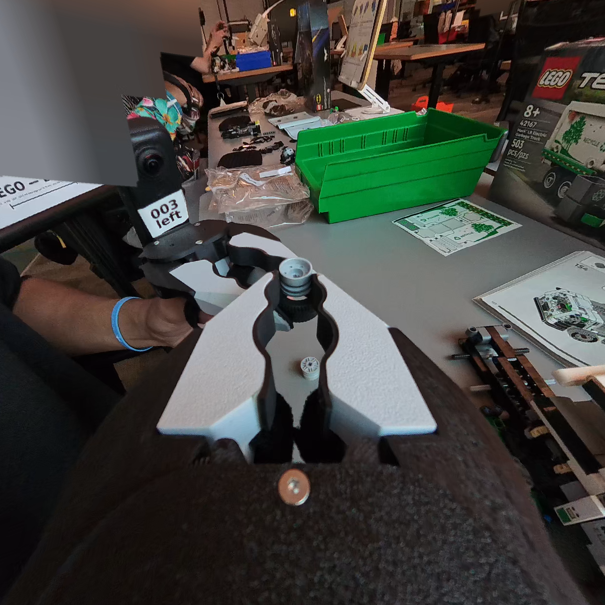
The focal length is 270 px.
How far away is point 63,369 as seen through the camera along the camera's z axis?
244mm

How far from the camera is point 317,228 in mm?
455

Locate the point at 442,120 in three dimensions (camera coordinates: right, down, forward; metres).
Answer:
(0.269, -0.350, 0.518)

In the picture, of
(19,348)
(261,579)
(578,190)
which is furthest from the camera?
(578,190)

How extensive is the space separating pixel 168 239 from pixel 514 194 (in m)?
0.50

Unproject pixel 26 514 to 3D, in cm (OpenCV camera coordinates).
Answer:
(-17.5, 13.4, 16.5)

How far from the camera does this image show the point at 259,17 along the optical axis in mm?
2389

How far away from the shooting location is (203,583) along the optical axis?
0.04 m

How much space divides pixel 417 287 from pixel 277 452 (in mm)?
243

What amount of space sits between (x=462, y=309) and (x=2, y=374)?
0.41 meters

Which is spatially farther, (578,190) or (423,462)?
(578,190)

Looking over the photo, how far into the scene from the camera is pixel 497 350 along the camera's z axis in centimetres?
24.0

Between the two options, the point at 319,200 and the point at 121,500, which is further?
the point at 319,200

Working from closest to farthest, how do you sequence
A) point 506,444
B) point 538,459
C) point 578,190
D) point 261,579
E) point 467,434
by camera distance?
point 261,579, point 467,434, point 538,459, point 506,444, point 578,190

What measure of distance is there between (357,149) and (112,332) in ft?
1.82

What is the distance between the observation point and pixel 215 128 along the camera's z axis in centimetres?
117.7

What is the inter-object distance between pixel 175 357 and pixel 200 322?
0.12 meters

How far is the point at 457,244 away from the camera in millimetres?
384

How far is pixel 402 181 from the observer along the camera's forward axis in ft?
1.41

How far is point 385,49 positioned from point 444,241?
4023 mm

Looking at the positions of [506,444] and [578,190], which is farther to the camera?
[578,190]

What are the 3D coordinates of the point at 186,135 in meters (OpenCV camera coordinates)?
(-0.436, -0.623, 0.988)

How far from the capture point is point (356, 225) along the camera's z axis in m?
0.45
